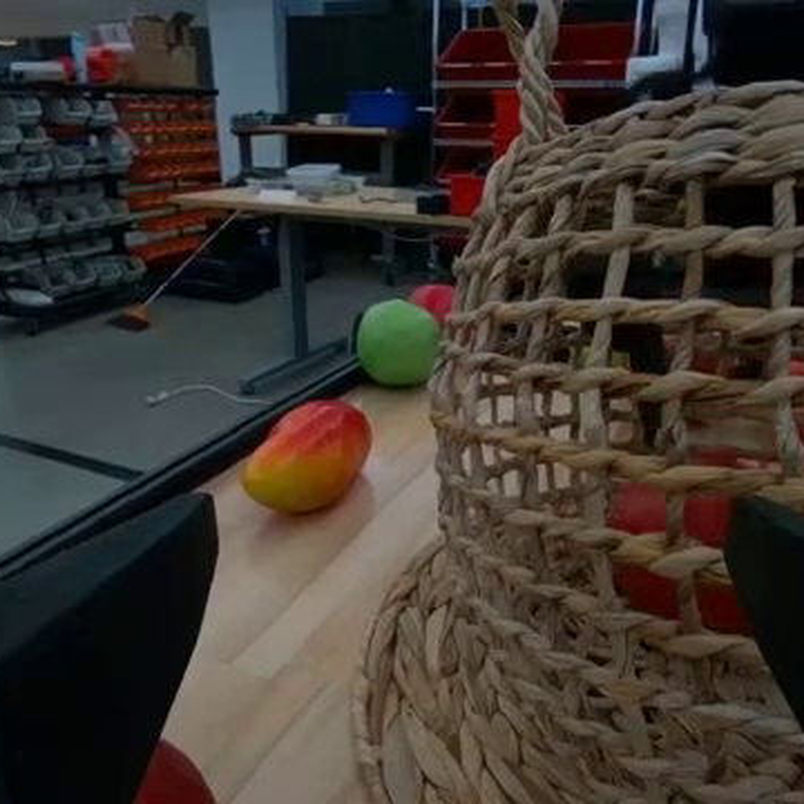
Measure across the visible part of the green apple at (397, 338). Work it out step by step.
True size: about 7.7 cm
Edge pixels: (397, 300), (397, 387)
Size in the image = 387 - 300 = 87 px
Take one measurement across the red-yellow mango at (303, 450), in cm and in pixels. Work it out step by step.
True size: about 6.0 cm
Edge pixels: (278, 425), (344, 492)
Size in the image = sqrt((344 - 278)^2 + (492 - 425)^2) = 94 px
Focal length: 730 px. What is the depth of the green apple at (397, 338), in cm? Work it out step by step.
Distance from the camera = focal length * true size / size in the image = 730 * 7.7 / 87 = 64.6 cm
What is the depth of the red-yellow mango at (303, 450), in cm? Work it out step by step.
Distance from the camera = focal length * true size / size in the image = 730 * 6.0 / 94 = 46.6 cm
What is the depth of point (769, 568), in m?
0.097
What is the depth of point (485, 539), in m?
0.208
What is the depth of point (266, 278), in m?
3.956
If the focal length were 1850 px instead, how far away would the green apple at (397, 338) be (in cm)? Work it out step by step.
Distance from the camera = focal length * true size / size in the image = 1850 * 7.7 / 87 = 163.7 cm
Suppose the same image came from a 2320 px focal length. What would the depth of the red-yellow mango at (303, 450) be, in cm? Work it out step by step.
Distance from the camera = focal length * true size / size in the image = 2320 * 6.0 / 94 = 148.1 cm
